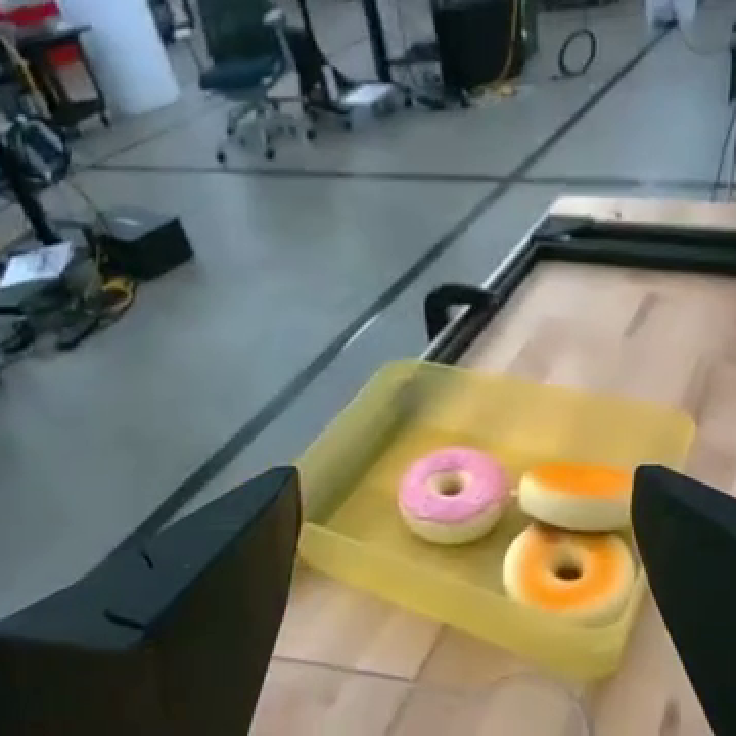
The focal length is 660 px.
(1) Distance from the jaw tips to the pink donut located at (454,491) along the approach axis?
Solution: Close to 35.3 centimetres.
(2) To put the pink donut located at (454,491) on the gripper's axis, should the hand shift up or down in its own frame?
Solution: Move the gripper down.
